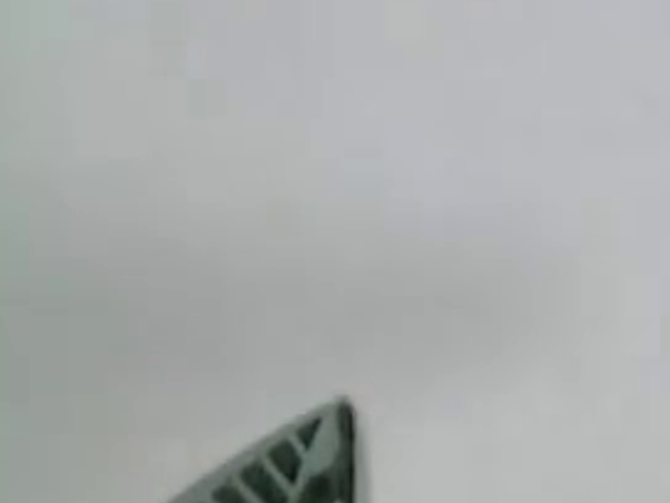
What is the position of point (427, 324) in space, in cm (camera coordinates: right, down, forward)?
(1.6, 1.3, 19.9)

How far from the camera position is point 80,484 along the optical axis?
22.1 cm

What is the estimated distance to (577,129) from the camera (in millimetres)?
184

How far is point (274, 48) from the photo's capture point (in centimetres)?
19.3

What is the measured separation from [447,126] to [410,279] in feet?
0.092

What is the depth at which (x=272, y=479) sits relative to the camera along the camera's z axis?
0.372 feet

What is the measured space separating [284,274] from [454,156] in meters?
0.038

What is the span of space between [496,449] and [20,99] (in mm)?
106

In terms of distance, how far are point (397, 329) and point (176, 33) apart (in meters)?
0.065

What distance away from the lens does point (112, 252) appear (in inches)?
8.20

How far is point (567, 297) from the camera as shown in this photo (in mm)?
192

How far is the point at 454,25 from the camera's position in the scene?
185 millimetres

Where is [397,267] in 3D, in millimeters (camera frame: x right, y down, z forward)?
(11, 3, 198)

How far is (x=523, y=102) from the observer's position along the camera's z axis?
0.608 ft

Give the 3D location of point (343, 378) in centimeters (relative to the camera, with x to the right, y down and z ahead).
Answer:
(0.2, 2.3, 20.5)

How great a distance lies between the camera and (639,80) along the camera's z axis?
0.592 ft

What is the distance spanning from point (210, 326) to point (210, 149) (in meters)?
0.033

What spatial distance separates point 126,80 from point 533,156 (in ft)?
0.239
